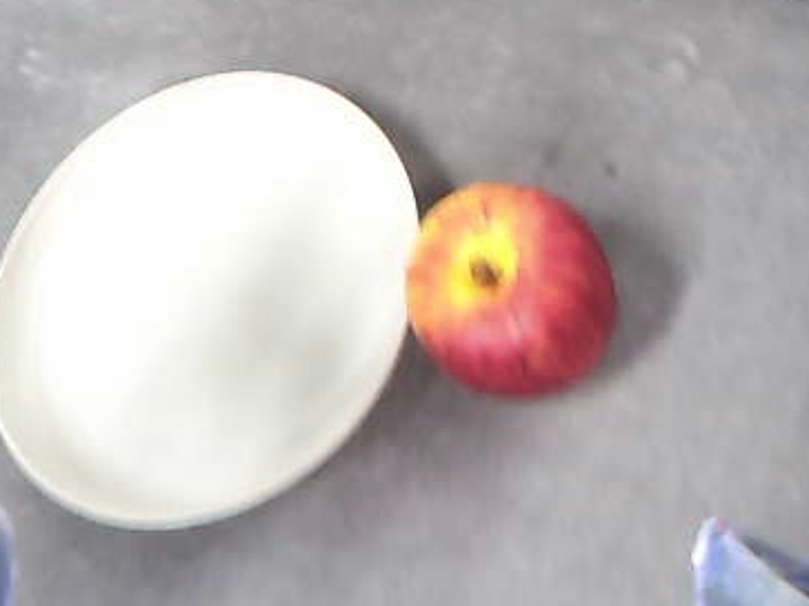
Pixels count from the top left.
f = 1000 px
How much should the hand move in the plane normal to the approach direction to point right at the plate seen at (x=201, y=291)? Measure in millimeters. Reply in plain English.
Move 71 millimetres left and 62 millimetres down.
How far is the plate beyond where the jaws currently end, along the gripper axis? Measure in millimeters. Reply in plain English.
I'd say 308 millimetres.
